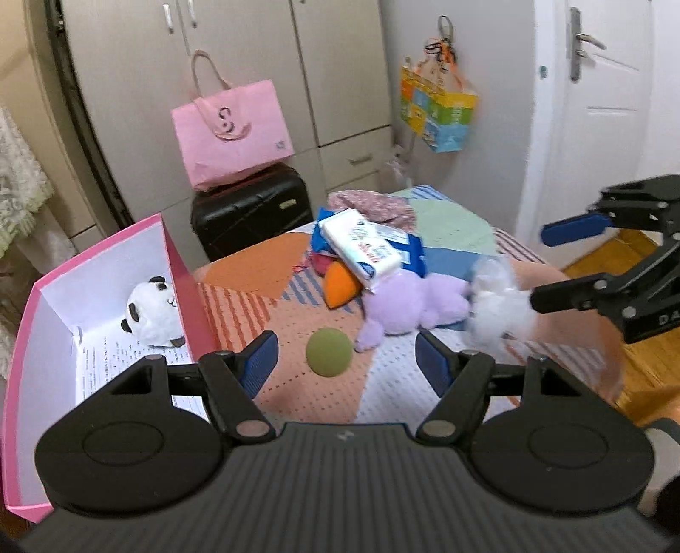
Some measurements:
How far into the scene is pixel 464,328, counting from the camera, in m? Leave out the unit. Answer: 0.281
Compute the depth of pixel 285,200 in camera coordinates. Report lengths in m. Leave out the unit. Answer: 0.874
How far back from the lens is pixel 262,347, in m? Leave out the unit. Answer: 0.123
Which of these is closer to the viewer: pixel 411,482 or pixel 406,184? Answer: pixel 411,482
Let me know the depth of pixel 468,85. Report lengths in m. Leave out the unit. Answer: 0.747
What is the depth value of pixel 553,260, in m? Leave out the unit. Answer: 1.058
